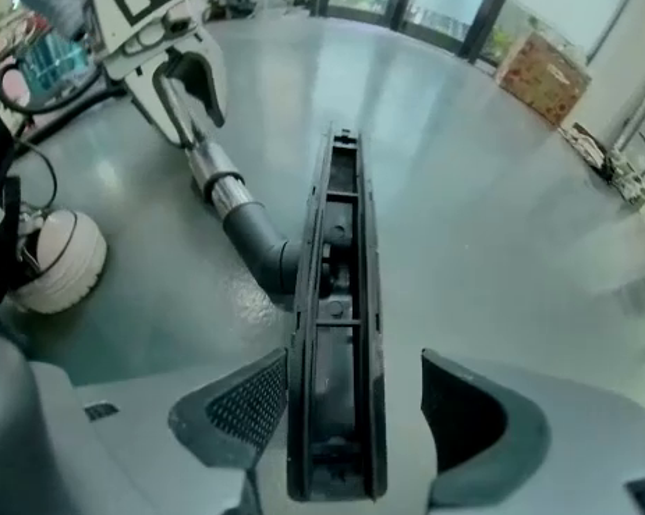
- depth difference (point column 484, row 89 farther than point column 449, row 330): 507 mm
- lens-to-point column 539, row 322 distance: 162 mm
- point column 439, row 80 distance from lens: 557 mm
